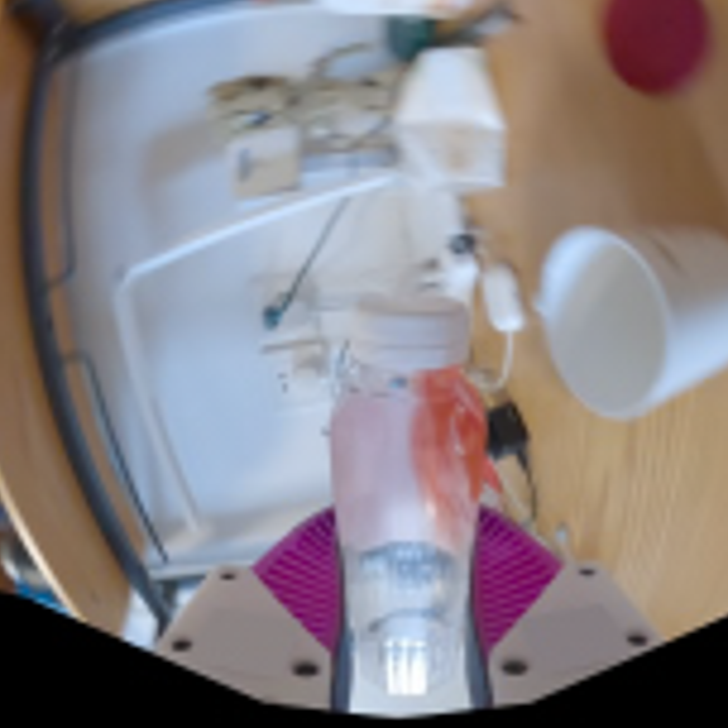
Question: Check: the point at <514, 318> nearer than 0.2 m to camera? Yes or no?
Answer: No.

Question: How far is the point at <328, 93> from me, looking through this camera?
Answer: 35.6 cm.

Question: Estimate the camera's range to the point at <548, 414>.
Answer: 33.7 cm.

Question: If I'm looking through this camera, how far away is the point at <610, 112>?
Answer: 18.4 cm.

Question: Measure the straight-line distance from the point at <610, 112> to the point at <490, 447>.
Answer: 30.7 cm.

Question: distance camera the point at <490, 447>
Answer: 38.4 cm.

